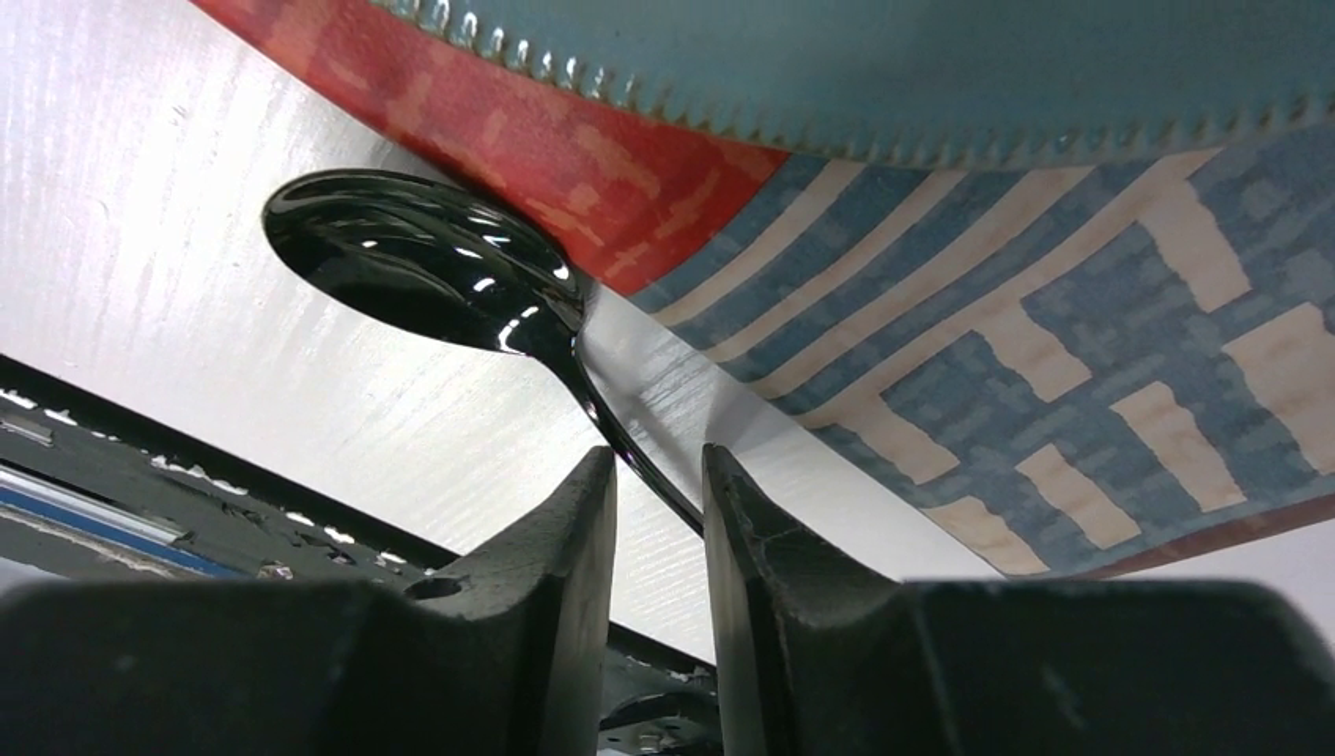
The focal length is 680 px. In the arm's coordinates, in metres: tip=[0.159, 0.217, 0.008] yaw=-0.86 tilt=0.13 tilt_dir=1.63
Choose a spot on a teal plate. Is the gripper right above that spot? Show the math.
Teal plate: at (901, 82)
Spot straight below the gripper: (658, 444)
Error right in the image ≈ 0.027 m
Error up in the image ≈ 0.091 m
Image right, in the arm's axes = (cos(yaw), sin(yaw)) = (cos(-0.86), sin(-0.86)) = (0.652, -0.758)
Image up, in the arm's axes = (-sin(yaw), cos(yaw)) = (0.758, 0.652)
Move = error right * image right + error up * image up = 0.027 * (0.652, -0.758) + 0.091 * (0.758, 0.652) = (0.087, 0.039) m
Goal = tip + move = (0.159, 0.217) + (0.087, 0.039) = (0.246, 0.256) m
Distance to move = sqrt(0.087^2 + 0.039^2) = 0.095 m
Lined up (within 0.02 m)? 0.095 >= 0.02, so no
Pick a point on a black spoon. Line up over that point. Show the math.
Black spoon: at (428, 259)
Spot straight below the gripper: (658, 444)
Error right in the image ≈ -0.031 m
Error up in the image ≈ 0.060 m
Image right, in the arm's axes = (cos(yaw), sin(yaw)) = (cos(-0.86), sin(-0.86)) = (0.652, -0.758)
Image up, in the arm's axes = (-sin(yaw), cos(yaw)) = (0.758, 0.652)
Move = error right * image right + error up * image up = -0.031 * (0.652, -0.758) + 0.060 * (0.758, 0.652) = (0.025, 0.063) m
Goal = tip + move = (0.159, 0.217) + (0.025, 0.063) = (0.184, 0.280) m
Distance to move = sqrt(0.025^2 + 0.063^2) = 0.068 m
Already lined up (within 0.02 m)? 0.068 >= 0.02, so no
